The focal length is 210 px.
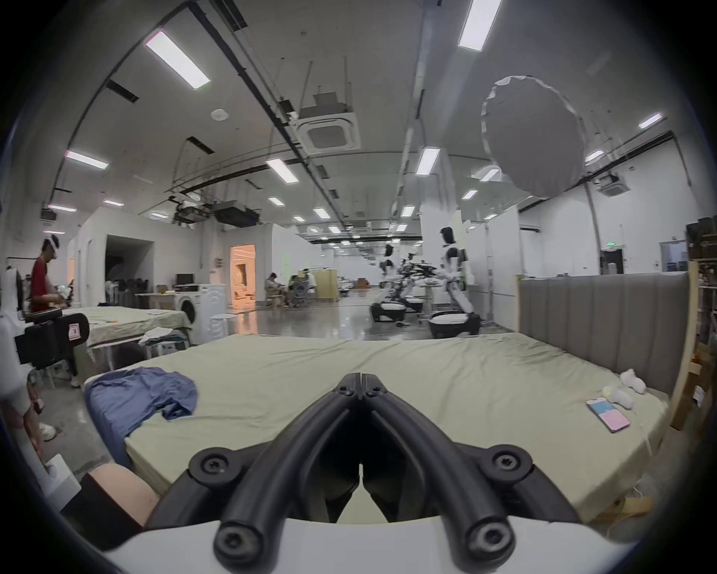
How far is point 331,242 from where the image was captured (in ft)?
28.03

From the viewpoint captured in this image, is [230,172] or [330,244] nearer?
[230,172]

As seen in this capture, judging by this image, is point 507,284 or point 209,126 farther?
point 209,126

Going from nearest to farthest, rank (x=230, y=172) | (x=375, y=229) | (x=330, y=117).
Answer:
(x=330, y=117), (x=230, y=172), (x=375, y=229)

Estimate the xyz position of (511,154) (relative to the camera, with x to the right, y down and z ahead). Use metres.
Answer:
(1.079, -0.935, 1.040)

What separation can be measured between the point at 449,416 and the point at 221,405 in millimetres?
629

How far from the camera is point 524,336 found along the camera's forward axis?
1015 mm

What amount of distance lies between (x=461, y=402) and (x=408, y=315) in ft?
14.85

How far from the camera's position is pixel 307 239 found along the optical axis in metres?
8.73

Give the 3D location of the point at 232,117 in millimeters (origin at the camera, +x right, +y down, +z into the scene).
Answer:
(-3375, -4529, 3810)

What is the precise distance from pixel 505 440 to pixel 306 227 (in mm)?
9417

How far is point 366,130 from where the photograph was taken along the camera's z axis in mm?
5258

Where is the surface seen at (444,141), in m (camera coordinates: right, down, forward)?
(2.817, -4.732, 5.483)

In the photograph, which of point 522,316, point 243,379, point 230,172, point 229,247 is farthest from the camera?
point 229,247

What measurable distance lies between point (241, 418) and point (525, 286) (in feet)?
4.97

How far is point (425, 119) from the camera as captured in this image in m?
4.53

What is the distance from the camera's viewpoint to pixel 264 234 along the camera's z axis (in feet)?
23.87

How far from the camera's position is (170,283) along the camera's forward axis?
208.29 inches

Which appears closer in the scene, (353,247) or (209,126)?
(209,126)

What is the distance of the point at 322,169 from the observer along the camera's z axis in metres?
7.47

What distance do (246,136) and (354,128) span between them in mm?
4268

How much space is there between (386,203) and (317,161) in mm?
3410

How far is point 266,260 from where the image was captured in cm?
729.3
